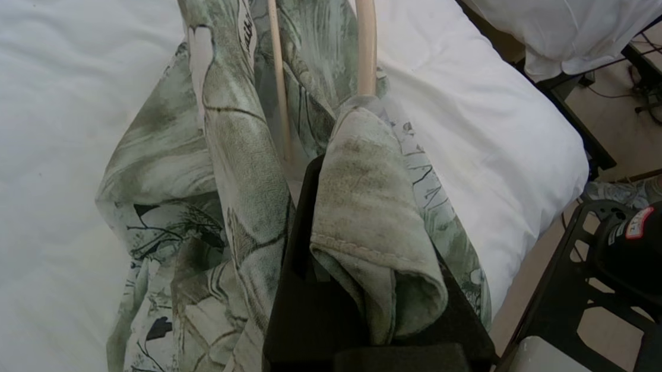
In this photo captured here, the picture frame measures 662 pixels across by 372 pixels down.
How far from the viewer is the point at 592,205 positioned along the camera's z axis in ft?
1.718

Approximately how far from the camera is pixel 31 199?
0.289 metres

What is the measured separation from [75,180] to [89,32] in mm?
145

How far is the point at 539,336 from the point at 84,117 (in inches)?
19.87

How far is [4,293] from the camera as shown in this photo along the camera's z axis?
267mm

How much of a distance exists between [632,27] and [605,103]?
2.591ft

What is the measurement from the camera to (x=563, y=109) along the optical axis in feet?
4.420

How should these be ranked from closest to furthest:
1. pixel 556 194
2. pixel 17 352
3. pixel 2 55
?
1. pixel 17 352
2. pixel 2 55
3. pixel 556 194

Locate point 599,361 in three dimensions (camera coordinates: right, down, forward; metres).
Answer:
(0.288, 0.188, 0.427)

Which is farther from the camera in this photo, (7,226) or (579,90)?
(579,90)

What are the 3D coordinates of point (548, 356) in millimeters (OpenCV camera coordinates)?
(227, 178, 413)

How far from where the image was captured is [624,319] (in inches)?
17.97

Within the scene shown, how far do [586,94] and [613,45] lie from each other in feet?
2.259

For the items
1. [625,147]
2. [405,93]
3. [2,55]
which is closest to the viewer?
[2,55]

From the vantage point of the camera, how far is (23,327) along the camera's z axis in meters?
0.265

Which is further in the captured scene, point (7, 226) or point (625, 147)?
point (625, 147)

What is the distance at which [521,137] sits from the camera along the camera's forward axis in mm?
488

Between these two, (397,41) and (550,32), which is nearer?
(397,41)

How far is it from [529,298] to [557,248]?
0.075 meters

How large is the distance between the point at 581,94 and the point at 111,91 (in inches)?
66.63

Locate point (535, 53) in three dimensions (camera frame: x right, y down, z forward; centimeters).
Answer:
(53.4, -34.7, 103.0)

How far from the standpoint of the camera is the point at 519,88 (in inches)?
20.49

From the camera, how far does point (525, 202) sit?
0.470 meters
